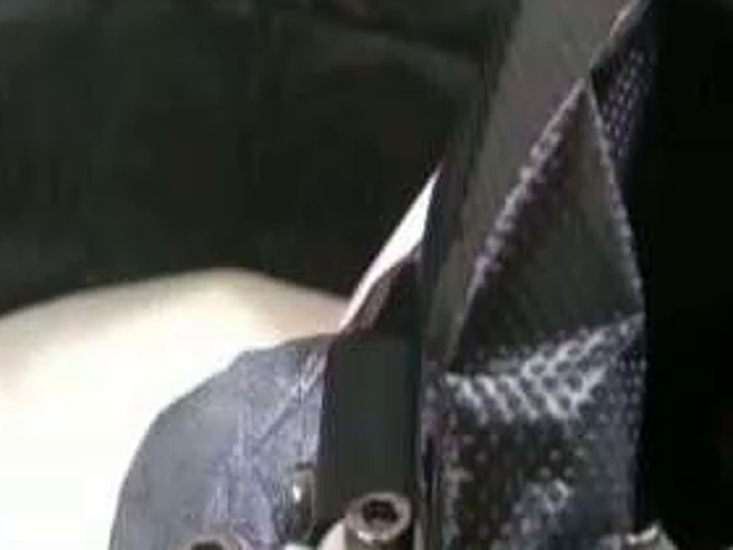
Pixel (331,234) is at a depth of 46 cm.
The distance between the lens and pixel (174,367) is 49 cm.
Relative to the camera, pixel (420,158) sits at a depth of 45 cm.
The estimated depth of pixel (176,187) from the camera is 43 cm.
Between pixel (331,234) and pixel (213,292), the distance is 8 cm.
